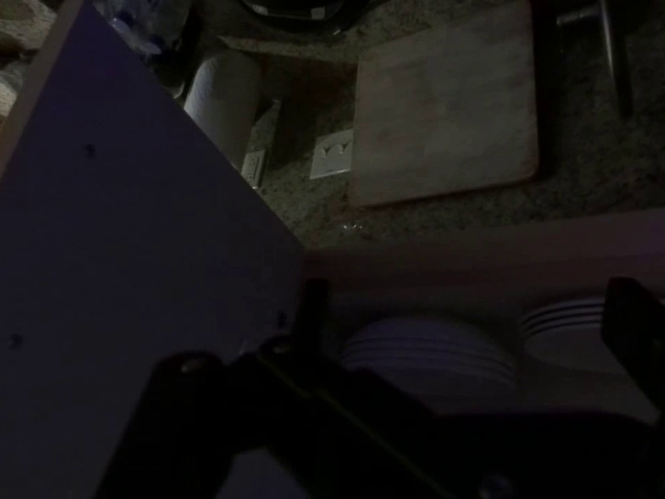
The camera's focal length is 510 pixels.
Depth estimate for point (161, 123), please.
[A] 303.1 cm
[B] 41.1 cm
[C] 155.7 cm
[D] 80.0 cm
B
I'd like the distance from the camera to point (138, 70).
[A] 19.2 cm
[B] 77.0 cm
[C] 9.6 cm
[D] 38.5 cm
D
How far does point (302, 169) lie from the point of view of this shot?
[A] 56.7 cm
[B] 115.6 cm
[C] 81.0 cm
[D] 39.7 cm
B
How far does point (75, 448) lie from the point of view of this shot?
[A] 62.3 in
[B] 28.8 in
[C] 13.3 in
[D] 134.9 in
C
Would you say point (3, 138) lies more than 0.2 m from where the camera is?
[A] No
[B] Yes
B
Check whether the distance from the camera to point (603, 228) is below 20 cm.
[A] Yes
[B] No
B
